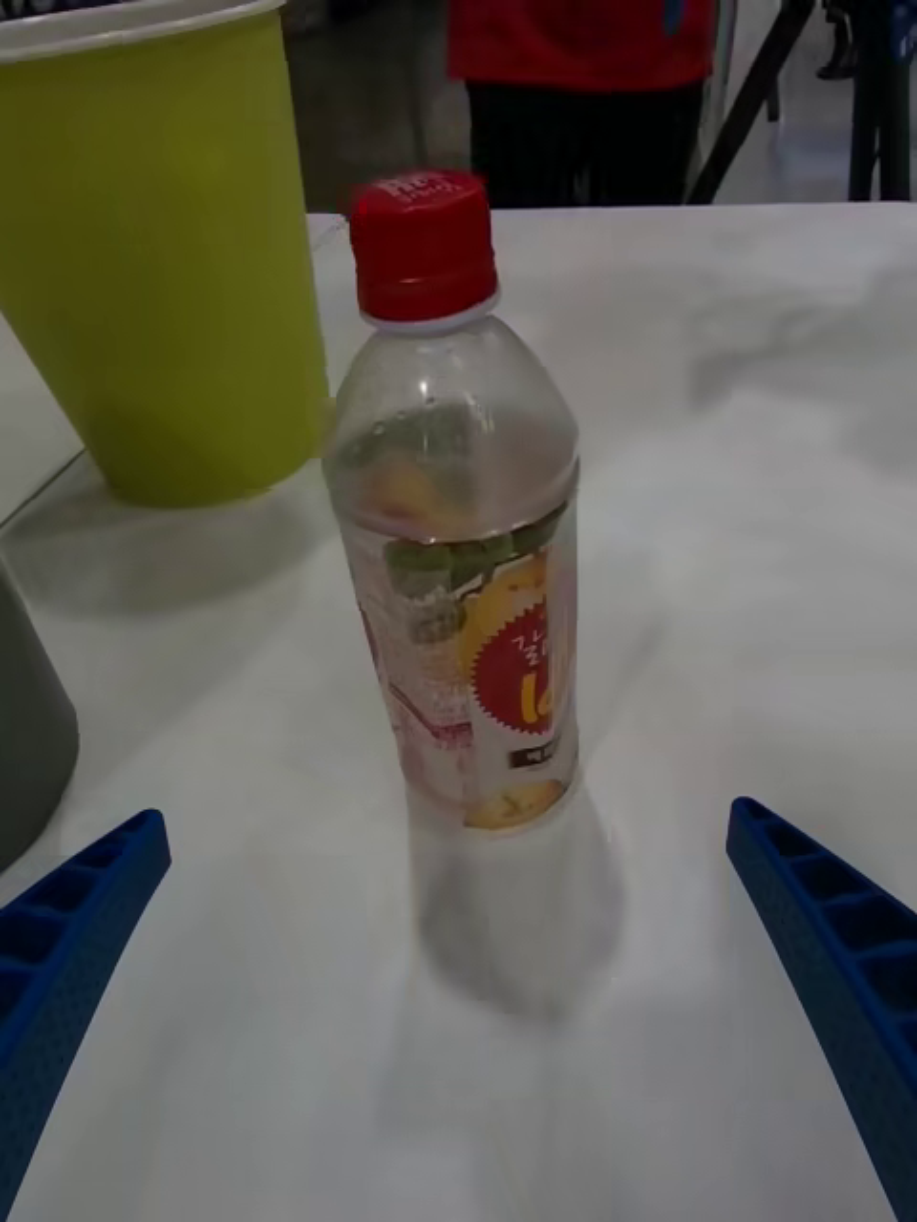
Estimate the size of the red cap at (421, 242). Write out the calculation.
Physical size ~ 3.0 cm
Opposite edges: (413, 174), (431, 318)
Size in the image = sqrt((431 - 413)**2 + (318 - 174)**2) = 145 px
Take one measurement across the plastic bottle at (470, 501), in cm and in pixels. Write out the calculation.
Physical size ~ 6.1 cm
Opposite edges: (333, 501), (574, 501)
Size in the image = 574 - 333 = 241 px
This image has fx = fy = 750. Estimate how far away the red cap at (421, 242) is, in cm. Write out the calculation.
Distance from the camera = focal length * physical size / size in the image = 750 * 3.0 / 145 = 15.5 cm
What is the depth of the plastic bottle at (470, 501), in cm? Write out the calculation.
Distance from the camera = focal length * physical size / size in the image = 750 * 6.1 / 241 = 19.0 cm
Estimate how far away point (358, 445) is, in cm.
17.9
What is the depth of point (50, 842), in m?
0.30
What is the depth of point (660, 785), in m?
0.28
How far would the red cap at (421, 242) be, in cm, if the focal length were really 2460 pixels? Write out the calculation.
Distance from the camera = focal length * physical size / size in the image = 2460 * 3.0 / 145 = 50.9 cm
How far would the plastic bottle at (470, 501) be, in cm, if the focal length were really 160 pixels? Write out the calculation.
Distance from the camera = focal length * physical size / size in the image = 160 * 6.1 / 241 = 4.0 cm
